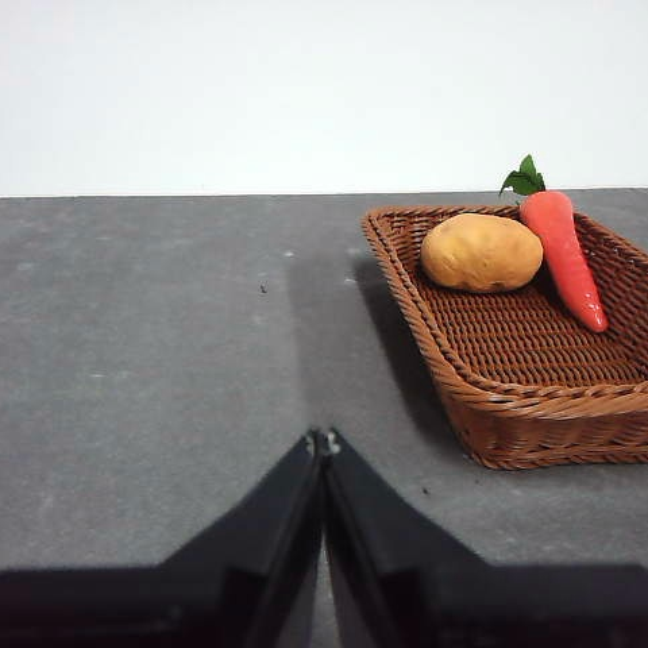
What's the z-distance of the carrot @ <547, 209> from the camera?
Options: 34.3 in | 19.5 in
19.5 in
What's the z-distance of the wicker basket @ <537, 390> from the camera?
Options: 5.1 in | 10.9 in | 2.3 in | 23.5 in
10.9 in
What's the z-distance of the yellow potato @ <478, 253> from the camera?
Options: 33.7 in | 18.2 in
18.2 in
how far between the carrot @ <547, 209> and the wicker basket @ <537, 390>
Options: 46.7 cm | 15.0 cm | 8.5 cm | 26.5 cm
26.5 cm
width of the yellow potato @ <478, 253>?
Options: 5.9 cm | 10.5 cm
5.9 cm
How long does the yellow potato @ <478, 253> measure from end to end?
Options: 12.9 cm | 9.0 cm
9.0 cm
